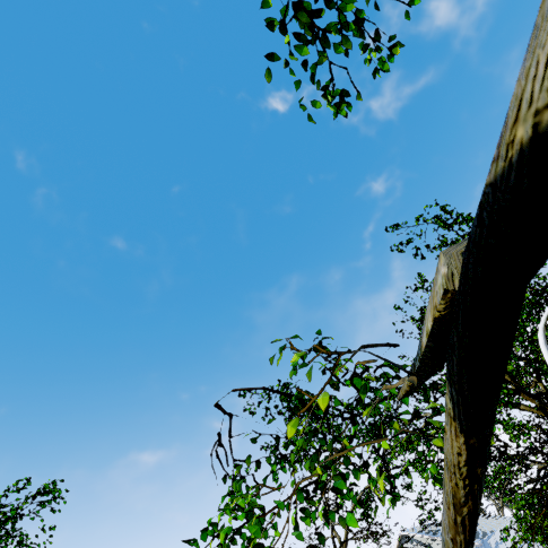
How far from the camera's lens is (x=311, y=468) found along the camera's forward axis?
363cm

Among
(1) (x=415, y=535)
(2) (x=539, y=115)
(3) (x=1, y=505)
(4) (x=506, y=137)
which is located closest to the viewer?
(2) (x=539, y=115)

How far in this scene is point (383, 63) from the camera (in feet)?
14.4

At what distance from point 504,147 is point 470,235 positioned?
0.78ft

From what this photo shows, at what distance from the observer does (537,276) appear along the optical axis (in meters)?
16.8

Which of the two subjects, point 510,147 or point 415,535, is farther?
point 415,535

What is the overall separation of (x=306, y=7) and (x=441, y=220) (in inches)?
410

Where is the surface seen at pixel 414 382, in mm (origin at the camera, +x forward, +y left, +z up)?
(1880, -742, -573)

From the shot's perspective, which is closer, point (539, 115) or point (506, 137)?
point (539, 115)

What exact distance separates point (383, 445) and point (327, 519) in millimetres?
1252

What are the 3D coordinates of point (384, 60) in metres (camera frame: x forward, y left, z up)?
(4.59, -1.42, 2.71)

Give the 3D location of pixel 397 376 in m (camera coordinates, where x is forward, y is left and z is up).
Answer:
(3.12, -1.08, -0.90)

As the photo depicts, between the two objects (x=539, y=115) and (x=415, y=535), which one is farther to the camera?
(x=415, y=535)

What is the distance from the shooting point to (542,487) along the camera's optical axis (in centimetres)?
1333

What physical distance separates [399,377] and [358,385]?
0.36m

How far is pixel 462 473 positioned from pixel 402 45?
4.68m

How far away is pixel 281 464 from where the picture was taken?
17.1 ft

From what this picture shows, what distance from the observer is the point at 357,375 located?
338 centimetres

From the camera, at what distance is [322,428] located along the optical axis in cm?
316

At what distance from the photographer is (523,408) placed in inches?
595

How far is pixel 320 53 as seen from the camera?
12.8 feet

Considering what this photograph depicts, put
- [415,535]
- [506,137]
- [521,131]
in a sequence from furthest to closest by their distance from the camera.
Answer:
1. [415,535]
2. [506,137]
3. [521,131]

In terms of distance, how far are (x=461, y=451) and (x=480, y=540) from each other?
3320 cm
